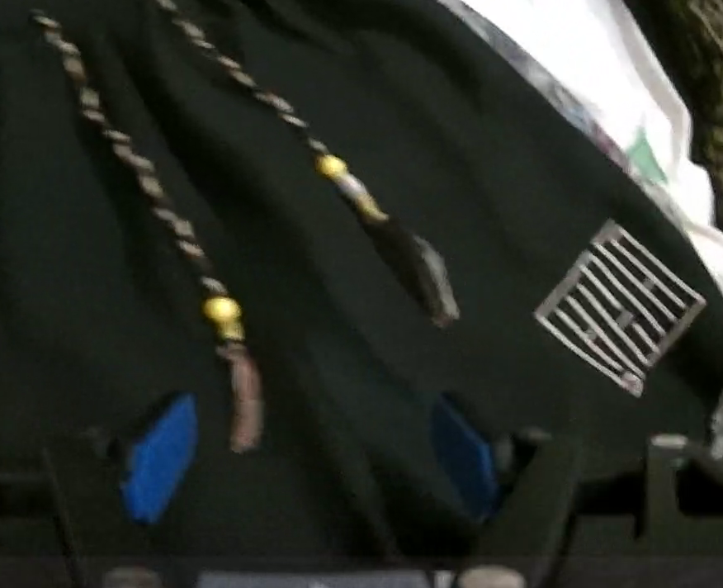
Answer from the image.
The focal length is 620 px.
From the camera, how far is the spot at x=527, y=208? Roughly is fine.
Answer:
Maybe 0.36 m.
Measure the straight-line distance from the spot at x=403, y=538 to the spot at x=205, y=145. Roughly is fine.
Answer:
Close to 0.21 m.
Is the spot at x=491, y=293 farther from the camera than the spot at x=403, y=538, or is it the other way around?
Answer:
The spot at x=491, y=293 is the farther one.
